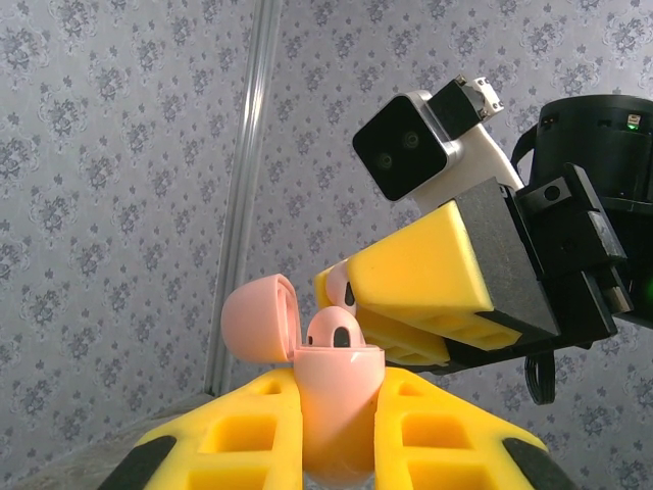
> How far away does the open pink charging case located at (336, 409) sit from the point where this was shot in inches?
3.3 inches
> How far does the camera sit from pixel (13, 169) in inches?
19.3 inches
> Depth estimate for pixel (472, 425), please. Give it in inches.
2.8 inches
> Please report the distance between the lens and pixel (405, 351). Give it in inches.
5.9 inches
> Tell me if pixel (135, 155) is nearer to the camera than 50 inches.
yes
> Out of pixel (550, 362) and pixel (191, 166), which is closer in?
pixel (550, 362)
> In this picture, how far from the camera is pixel (111, 369) in inches?
26.1 inches
> In the actual world, pixel (13, 169) is how far from the open pink charging case located at (336, 409) in inches?
23.0 inches
